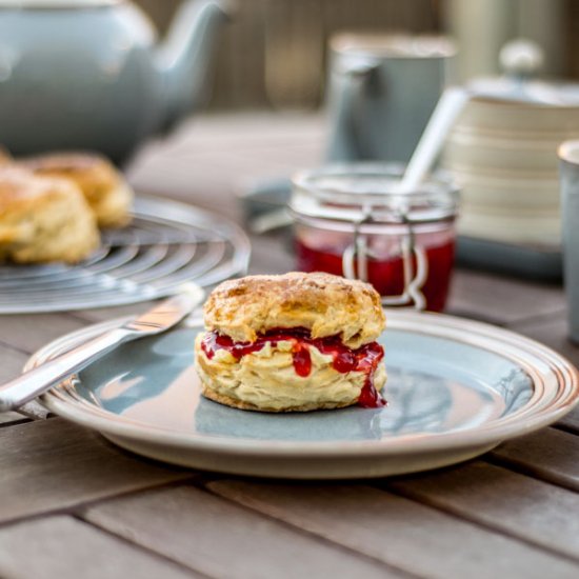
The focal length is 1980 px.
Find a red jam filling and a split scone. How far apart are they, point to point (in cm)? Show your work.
Red jam filling: at (304, 359), depth ≈ 78.4 cm
Split scone: at (292, 344), depth ≈ 78.4 cm
Offset in the image plane ≈ 0.8 cm
Depth offset = 78.4 - 78.4 = 0.0 cm
Straight-line distance = √(offset in the image plane² + depth offset²) = √(0.8² + 0.0²) = 0.8 cm
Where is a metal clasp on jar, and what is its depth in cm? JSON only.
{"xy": [406, 252], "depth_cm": 96.9}
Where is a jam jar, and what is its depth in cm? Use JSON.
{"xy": [378, 231], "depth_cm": 96.7}
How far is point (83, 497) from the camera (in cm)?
72.6
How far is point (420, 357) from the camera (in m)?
0.85
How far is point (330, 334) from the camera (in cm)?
78.7
